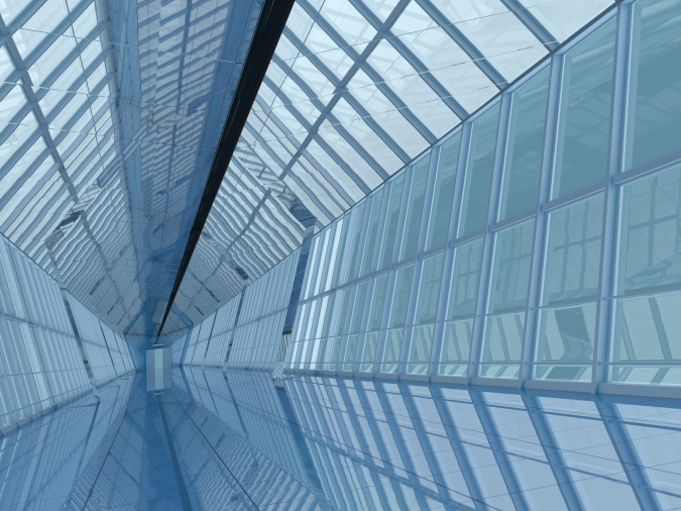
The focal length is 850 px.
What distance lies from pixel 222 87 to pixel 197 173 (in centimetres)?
477

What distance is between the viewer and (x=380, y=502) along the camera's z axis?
5.11 meters

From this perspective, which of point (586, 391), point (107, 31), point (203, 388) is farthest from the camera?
point (203, 388)

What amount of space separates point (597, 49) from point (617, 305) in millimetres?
13544

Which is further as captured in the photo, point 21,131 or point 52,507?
point 21,131

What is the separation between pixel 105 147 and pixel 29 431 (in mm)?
5648

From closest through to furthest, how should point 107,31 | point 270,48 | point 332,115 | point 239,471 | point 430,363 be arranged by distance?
point 239,471, point 107,31, point 270,48, point 332,115, point 430,363

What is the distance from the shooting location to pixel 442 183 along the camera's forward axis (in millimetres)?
35168

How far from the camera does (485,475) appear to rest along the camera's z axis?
5.50 meters

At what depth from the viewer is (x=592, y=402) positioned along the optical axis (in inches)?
342

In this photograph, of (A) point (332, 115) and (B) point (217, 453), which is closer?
(B) point (217, 453)

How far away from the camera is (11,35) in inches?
327

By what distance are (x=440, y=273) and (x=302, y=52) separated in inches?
959

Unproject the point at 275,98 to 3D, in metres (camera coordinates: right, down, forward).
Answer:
(-0.78, -1.83, 10.08)

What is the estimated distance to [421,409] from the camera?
34.1ft

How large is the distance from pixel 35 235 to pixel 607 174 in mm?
17520

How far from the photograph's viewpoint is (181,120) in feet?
35.7

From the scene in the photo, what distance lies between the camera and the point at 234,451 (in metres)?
8.60

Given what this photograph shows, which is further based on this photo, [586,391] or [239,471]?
[586,391]

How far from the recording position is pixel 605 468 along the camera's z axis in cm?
517

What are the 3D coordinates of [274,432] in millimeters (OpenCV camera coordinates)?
(-672, 1792, 9943)

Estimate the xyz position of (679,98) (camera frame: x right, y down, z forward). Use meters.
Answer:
(17.51, -7.83, 42.60)

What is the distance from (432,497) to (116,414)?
1374 centimetres
